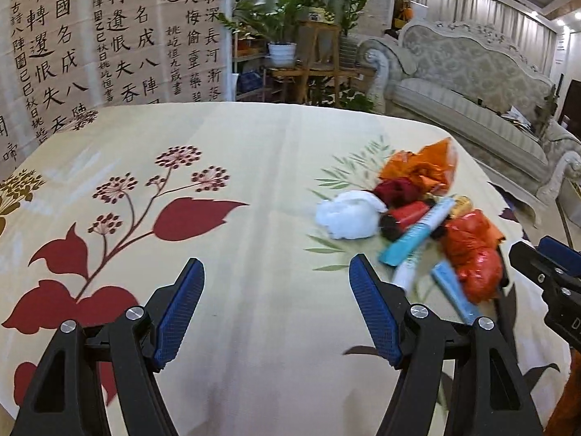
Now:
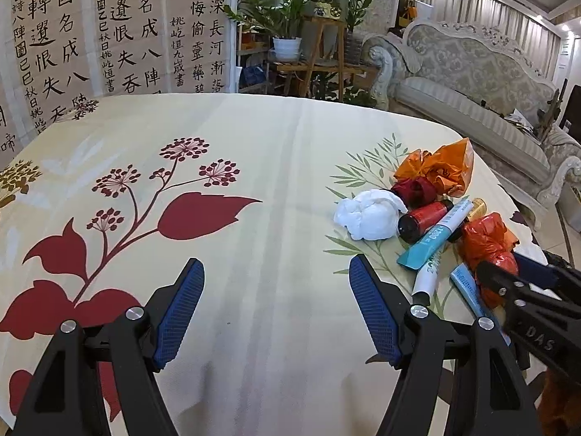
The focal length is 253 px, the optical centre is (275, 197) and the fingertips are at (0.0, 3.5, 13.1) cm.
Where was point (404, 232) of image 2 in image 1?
[386, 230]
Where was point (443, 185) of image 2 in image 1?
[425, 184]
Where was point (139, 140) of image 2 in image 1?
[135, 149]
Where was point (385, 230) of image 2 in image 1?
[364, 229]
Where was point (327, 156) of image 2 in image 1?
[312, 160]
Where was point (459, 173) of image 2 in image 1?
[441, 172]
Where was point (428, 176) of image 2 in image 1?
[411, 176]
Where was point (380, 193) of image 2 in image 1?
[359, 193]
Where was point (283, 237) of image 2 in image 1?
[266, 238]
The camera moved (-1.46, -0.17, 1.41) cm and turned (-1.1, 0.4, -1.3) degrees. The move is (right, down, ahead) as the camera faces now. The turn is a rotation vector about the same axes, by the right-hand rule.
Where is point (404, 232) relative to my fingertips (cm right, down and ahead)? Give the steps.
Match in image 1: (386, 230)
Lens distortion: too large to triangulate
Depth by eye ≈ 18.9 cm
Right of the camera ≈ 10.7 cm
Down from the camera ≈ 2.8 cm
Offset = (right, down, depth) - fingertips = (10.7, 2.8, 18.9) - (0.0, 3.5, 13.1) = (10.7, -0.7, 5.8) cm
Between the fingers? no
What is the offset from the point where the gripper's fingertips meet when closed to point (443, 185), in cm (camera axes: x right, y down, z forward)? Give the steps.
Match in image 1: (425, 184)
Lens distortion: too large to triangulate
Depth by eye ≈ 19.9 cm
Right of the camera ≈ 15.7 cm
Down from the camera ≈ -1.2 cm
Offset = (right, down, depth) - fingertips = (15.7, -1.2, 19.9) - (0.0, 3.5, 13.1) = (15.7, -4.7, 6.8) cm
Between the fingers? no
